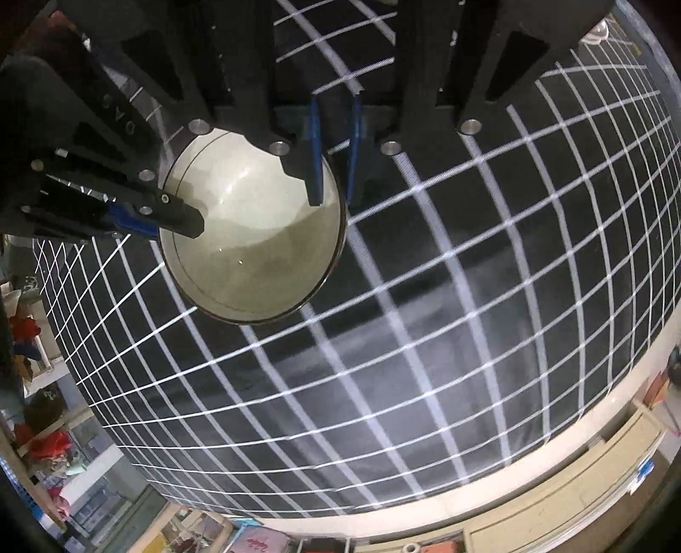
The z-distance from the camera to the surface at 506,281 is 6.3 in.
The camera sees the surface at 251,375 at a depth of 7.9 in.
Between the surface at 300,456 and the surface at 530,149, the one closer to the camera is the surface at 530,149.
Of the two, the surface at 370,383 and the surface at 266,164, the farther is the surface at 370,383.
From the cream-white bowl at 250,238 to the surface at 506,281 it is 7.1 in.
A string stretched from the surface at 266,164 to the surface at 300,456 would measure 10.3 in.
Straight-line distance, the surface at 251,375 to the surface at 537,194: 10.7 in.
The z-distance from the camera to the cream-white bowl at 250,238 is 6.5 in.
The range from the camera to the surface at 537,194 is 5.7 in.
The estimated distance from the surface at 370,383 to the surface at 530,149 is 8.6 in.
